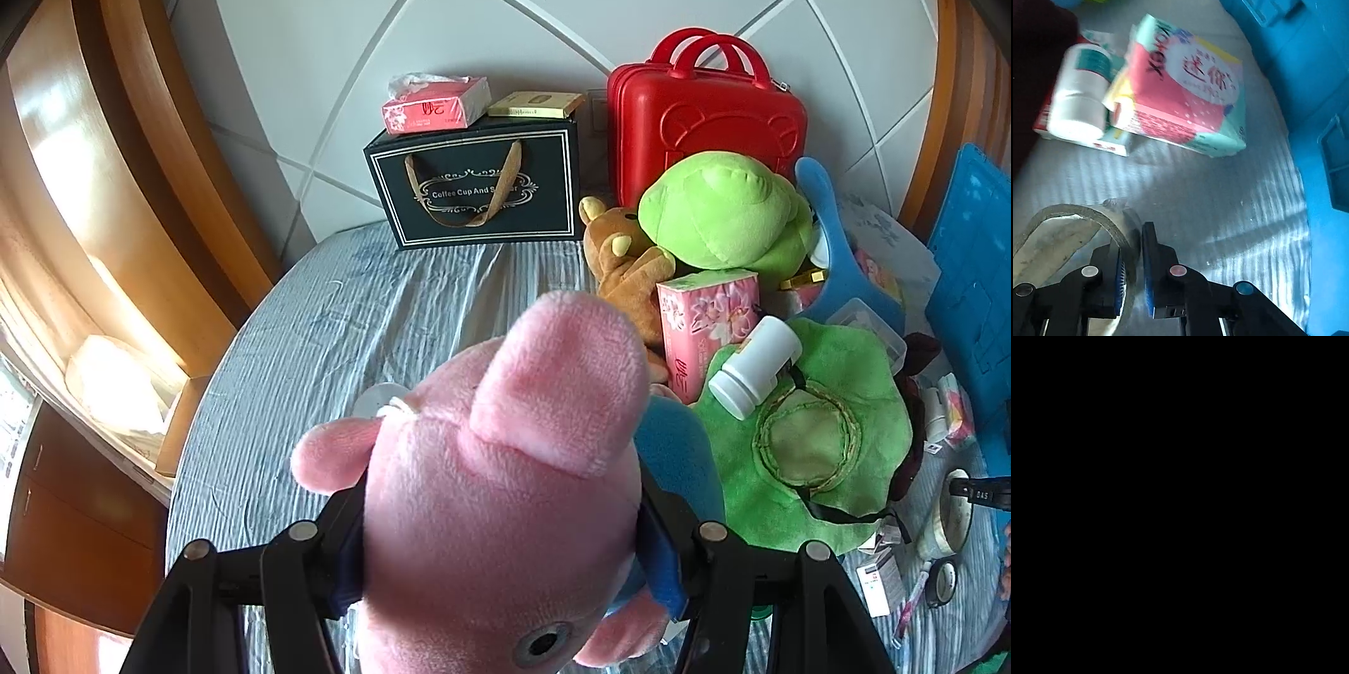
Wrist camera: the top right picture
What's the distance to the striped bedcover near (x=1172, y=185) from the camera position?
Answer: Approx. 15.7 cm.
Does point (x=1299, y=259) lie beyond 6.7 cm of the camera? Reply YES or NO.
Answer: YES.
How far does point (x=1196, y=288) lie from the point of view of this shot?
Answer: Approx. 7.0 cm.
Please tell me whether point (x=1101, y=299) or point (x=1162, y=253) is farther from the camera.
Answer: Point (x=1162, y=253).
